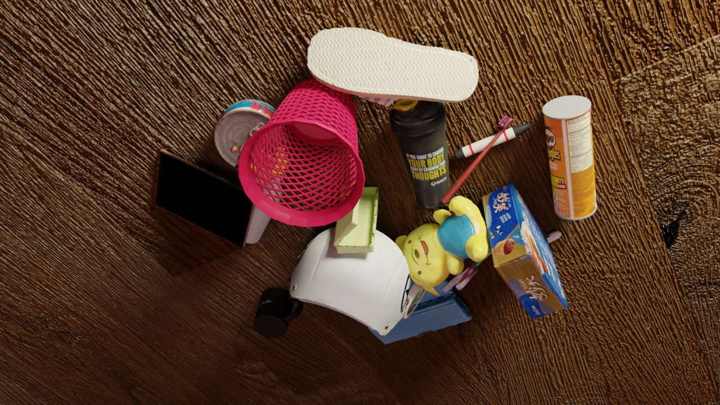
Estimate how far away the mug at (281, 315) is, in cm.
118.9
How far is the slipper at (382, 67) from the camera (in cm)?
81.8
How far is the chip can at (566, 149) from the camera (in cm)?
90.9
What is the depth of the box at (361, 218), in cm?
94.3
